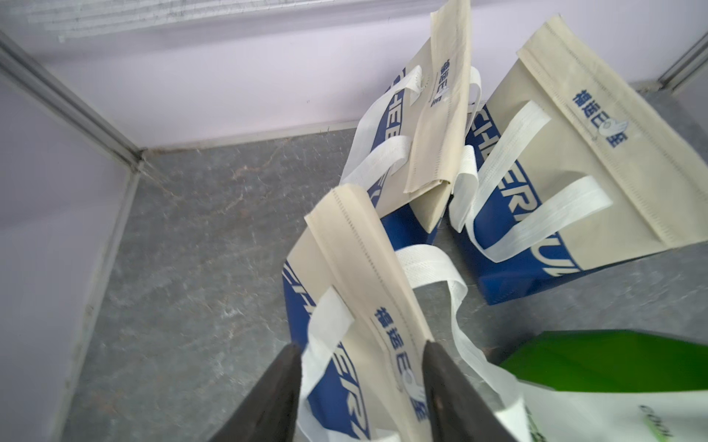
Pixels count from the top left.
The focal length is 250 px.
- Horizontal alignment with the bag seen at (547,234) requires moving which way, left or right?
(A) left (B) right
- B
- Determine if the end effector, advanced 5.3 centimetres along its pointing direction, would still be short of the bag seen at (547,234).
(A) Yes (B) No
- A
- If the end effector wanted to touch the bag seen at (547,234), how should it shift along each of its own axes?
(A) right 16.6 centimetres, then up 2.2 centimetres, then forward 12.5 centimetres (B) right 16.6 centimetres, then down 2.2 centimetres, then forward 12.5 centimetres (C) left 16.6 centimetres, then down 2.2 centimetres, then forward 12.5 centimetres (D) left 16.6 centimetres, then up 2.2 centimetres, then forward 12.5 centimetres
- B
